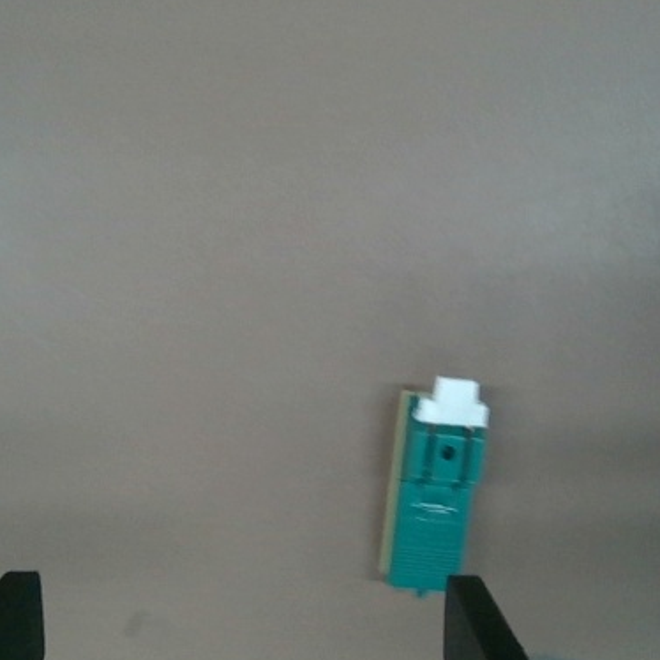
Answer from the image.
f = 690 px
How far does the load switch sit to either side of the jaws in centimeters?
=> right by 10.1 centimetres
Quick check: fingertips to the load switch, along the approach axis, how far in centimeters?
=> about 24.5 centimetres
